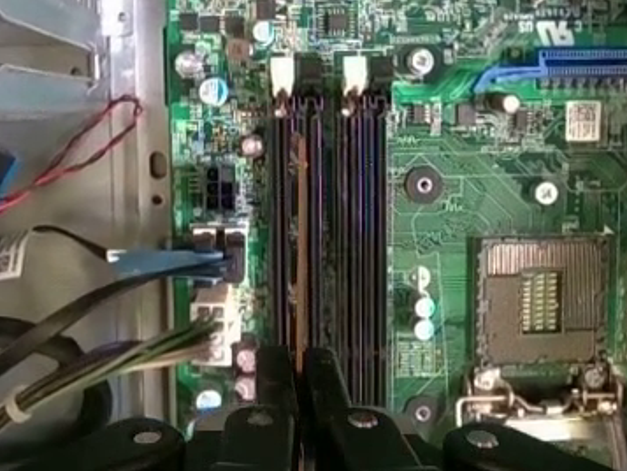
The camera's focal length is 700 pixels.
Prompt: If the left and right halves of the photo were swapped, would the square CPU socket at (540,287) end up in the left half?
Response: yes

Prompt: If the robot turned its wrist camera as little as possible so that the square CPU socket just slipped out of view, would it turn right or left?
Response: left

